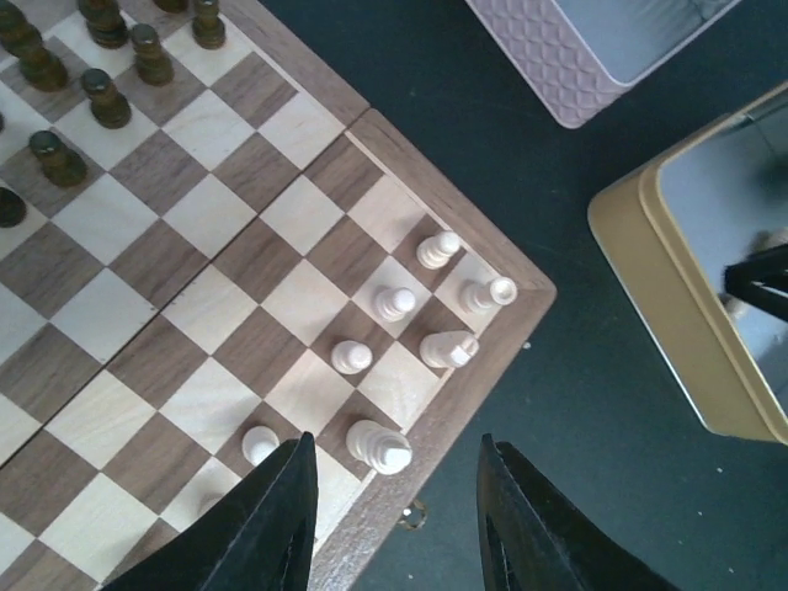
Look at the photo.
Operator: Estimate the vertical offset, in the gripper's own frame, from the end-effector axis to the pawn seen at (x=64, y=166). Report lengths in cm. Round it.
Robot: 4 cm up
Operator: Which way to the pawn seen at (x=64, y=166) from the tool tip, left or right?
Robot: Left
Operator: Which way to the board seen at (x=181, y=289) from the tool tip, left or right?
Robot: Left
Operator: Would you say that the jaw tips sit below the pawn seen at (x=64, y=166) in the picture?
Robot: Yes
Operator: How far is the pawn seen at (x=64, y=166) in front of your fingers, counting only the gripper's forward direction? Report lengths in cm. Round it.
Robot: 12 cm
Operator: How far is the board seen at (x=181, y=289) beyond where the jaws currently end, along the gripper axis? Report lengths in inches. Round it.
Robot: 5 in
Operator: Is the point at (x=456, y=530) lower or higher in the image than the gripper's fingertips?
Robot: Lower
